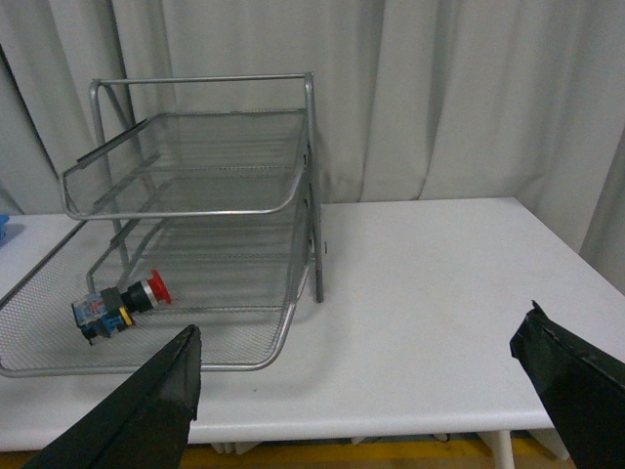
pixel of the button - (118, 306)
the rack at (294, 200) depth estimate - 389 millimetres
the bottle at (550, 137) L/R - no bottle visible
